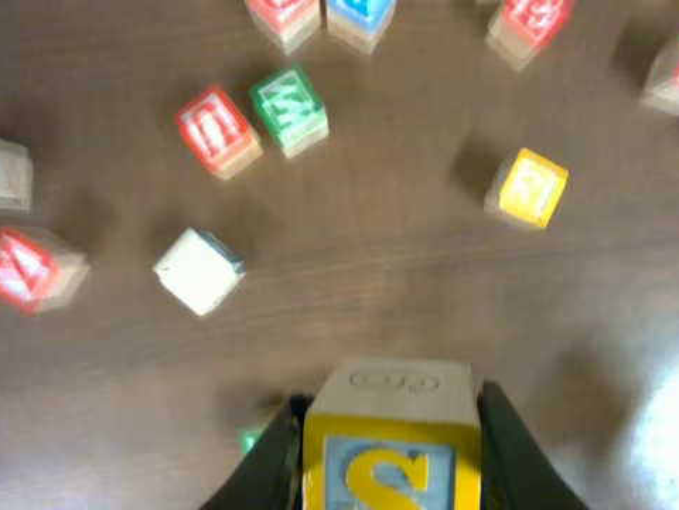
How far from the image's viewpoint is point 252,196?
0.28m

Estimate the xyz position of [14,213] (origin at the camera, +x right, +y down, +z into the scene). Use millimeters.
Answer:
(-191, -25, 288)

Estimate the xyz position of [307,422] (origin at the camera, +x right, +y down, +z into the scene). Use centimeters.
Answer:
(-0.5, 2.9, 7.9)

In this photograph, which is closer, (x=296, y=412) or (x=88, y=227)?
(x=296, y=412)

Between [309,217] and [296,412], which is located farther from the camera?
[309,217]

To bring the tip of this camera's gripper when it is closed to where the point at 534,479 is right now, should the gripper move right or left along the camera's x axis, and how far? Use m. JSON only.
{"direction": "right", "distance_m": 0.018}

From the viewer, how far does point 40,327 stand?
11.33 inches

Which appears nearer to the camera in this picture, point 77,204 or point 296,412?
point 296,412

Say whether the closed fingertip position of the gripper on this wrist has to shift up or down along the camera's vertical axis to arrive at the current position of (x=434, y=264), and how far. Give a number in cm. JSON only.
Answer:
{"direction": "up", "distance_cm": 2.8}

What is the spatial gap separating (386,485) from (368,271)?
0.21m

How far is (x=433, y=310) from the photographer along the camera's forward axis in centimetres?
28.1

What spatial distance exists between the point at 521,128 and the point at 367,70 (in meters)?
0.10

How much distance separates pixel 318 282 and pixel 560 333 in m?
0.16

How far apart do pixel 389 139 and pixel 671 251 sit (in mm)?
195

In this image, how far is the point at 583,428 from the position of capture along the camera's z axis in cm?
27.8

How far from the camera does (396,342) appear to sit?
11.08 inches

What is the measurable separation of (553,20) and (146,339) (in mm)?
301

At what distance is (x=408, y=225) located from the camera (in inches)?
11.07

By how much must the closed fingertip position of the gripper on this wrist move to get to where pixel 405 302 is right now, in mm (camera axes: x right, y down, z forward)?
(33, -5, 187)

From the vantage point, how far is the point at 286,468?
2.75 inches

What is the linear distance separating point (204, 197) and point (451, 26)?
0.608 ft

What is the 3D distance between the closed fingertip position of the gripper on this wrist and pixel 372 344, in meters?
0.19

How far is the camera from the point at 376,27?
0.26 metres

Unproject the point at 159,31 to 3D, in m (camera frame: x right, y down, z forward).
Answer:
(-0.107, -0.134, 0.285)

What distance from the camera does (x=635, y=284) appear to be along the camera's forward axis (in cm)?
27.7
